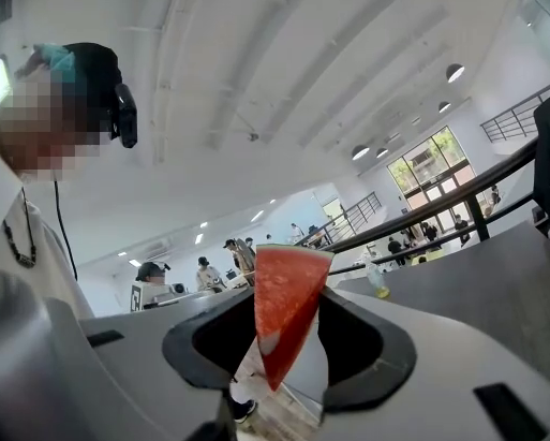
Input: The point at [412, 159] or the point at [290, 285]: which one is farther away from the camera? Tell me briefly.
Output: The point at [412, 159] lies farther out.
Input: From where this photo was taken, how far away is the point at [212, 89]? Tell me briefly.
Output: About 6.8 ft from the camera.
Input: depth from camera for the point at [144, 207]
Tell me briefly.
Output: Roughly 7.4 ft from the viewpoint.
Input: Pick the farther one: the point at [205, 159] or the point at [381, 131]. Tell me briefly.
Output: The farther one is the point at [381, 131].
Input: The point at [205, 159] is how far from the point at [270, 65]? Tell me briefly.
Output: 7.2 ft
Input: How far does the camera sit from the point at [270, 65]? Tell me briefly.
Output: Estimated at 7.0 ft.
